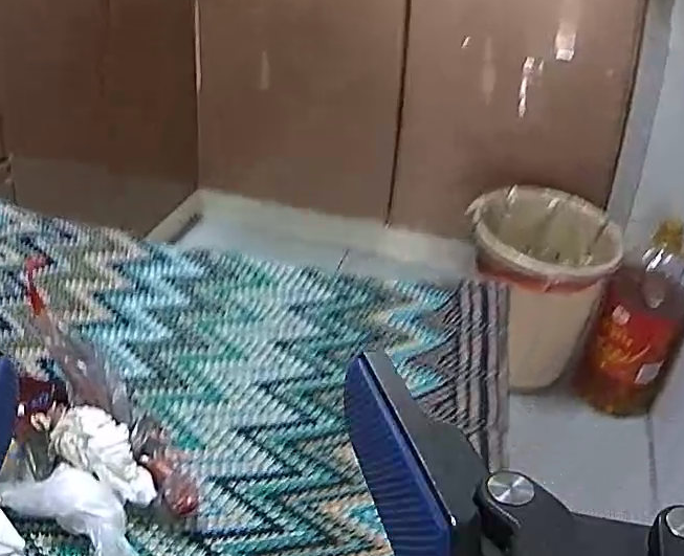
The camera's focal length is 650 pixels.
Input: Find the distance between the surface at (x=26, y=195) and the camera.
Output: about 0.873 meters
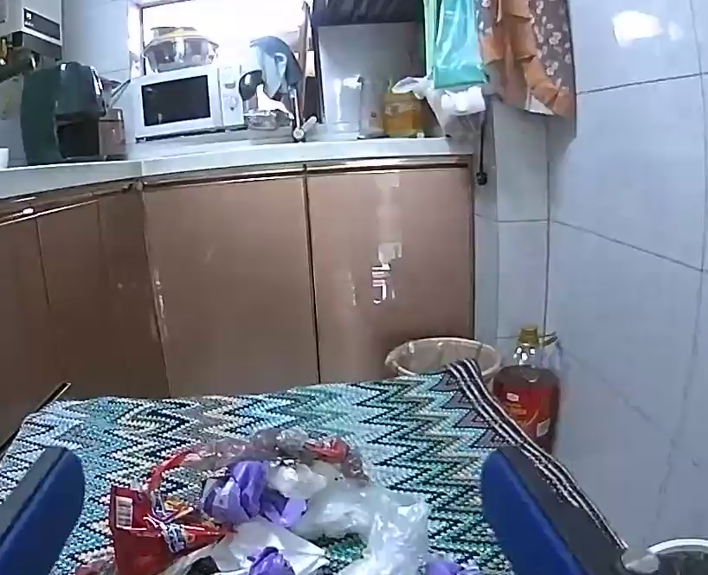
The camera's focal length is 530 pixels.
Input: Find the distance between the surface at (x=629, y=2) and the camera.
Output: about 0.766 meters
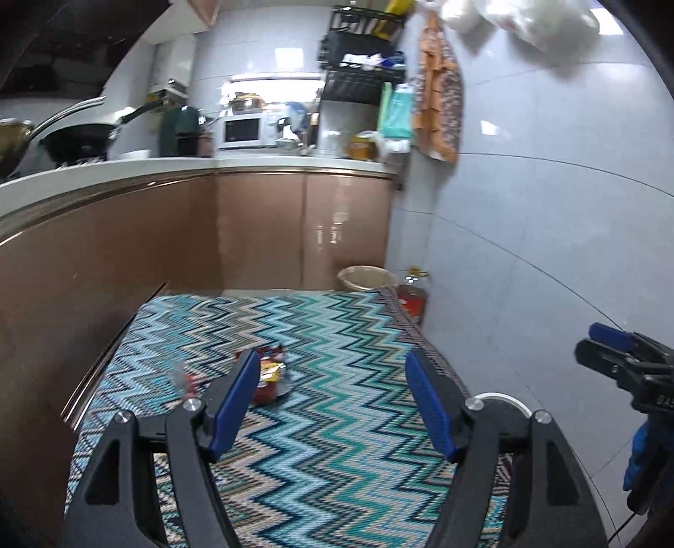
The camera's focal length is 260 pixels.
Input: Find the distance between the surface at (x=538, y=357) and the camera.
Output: about 0.522 meters
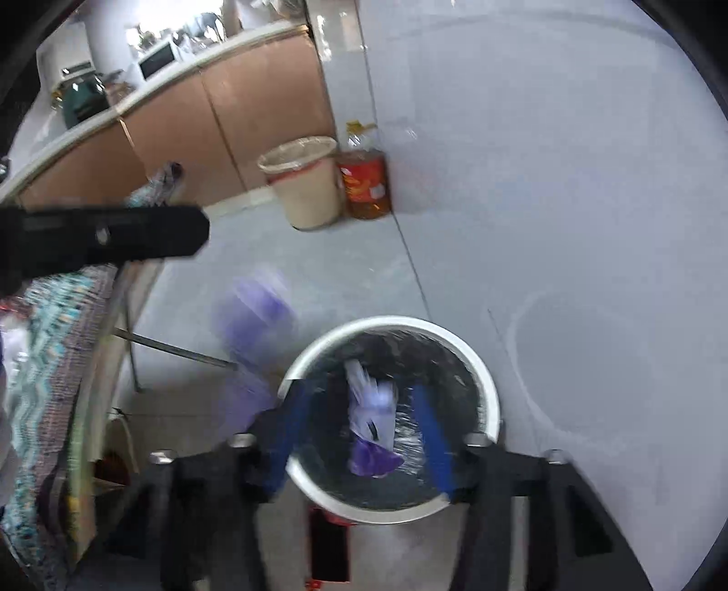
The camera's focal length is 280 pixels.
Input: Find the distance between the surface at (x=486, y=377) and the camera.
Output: about 0.294 meters
